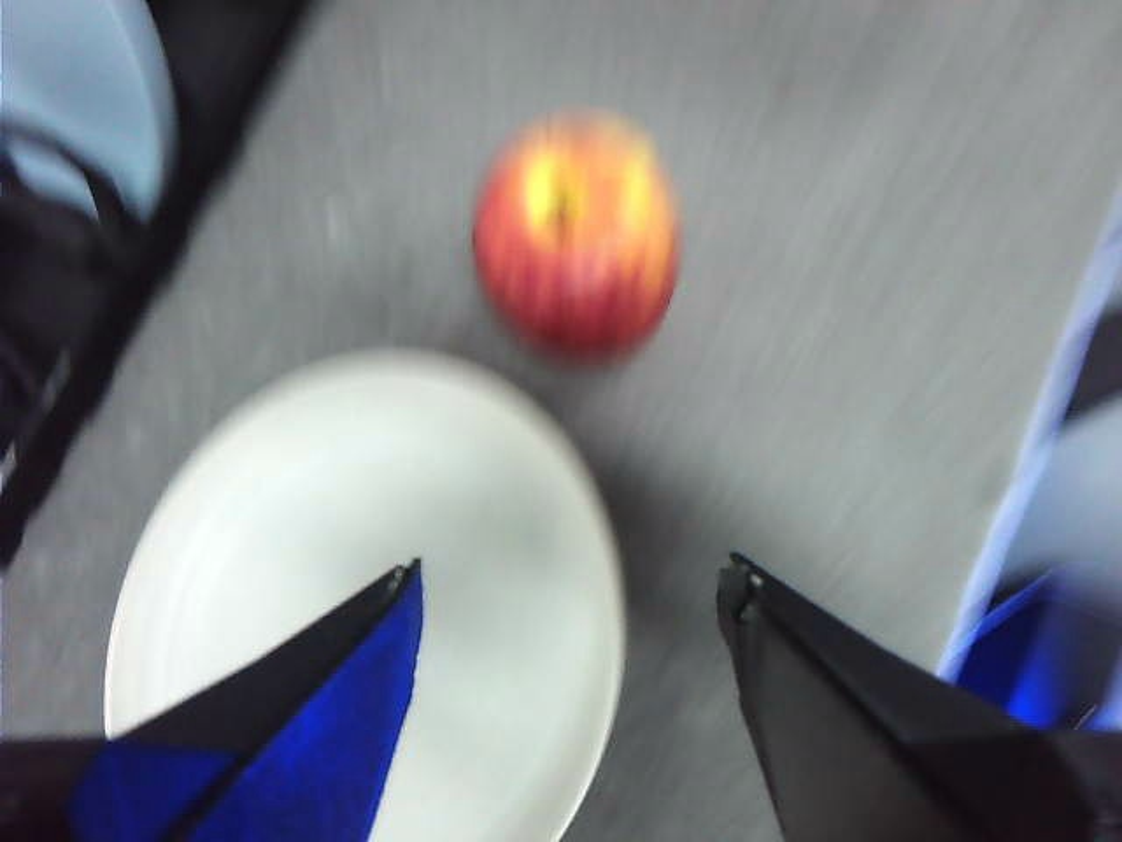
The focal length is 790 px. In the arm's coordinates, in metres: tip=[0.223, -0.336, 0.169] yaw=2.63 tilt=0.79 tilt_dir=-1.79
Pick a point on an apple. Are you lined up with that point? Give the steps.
Apple: at (574, 237)
Where the gripper would land, going straight down: (709, 669)
Offset right in the picture: about -0.023 m
Offset up in the picture: about 0.131 m
Picture right, in the arm's axes = (cos(yaw), sin(yaw)) = (cos(2.63), sin(2.63)) = (-0.872, 0.490)
Picture up, in the arm's axes = (-sin(yaw), cos(yaw)) = (-0.490, -0.872)
Move = offset right * picture right + offset up * picture up = -0.023 * (-0.872, 0.490) + 0.131 * (-0.490, -0.872) = (-0.044, -0.126) m
Target = tip + move = (0.223, -0.336) + (-0.044, -0.126) = (0.179, -0.462) m
Distance to move = sqrt((-0.044)^2 + (-0.126)^2) = 0.133 m
Lined up (within 0.02 m)? 0.133 >= 0.02, so no
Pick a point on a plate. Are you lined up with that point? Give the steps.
Plate: at (372, 463)
Where the gripper would land, going straight down: (709, 669)
Offset right in the picture: about -0.125 m
Offset up in the picture: about 0.082 m
Picture right, in the arm's axes = (cos(yaw), sin(yaw)) = (cos(2.63), sin(2.63)) = (-0.872, 0.490)
Picture up, in the arm's axes = (-sin(yaw), cos(yaw)) = (-0.490, -0.872)
Move = offset right * picture right + offset up * picture up = -0.125 * (-0.872, 0.490) + 0.082 * (-0.490, -0.872) = (0.069, -0.133) m
Target = tip + move = (0.223, -0.336) + (0.069, -0.133) = (0.292, -0.469) m
Distance to move = sqrt(0.069^2 + (-0.133)^2) = 0.150 m
Lined up (within 0.02 m)? 0.150 >= 0.02, so no
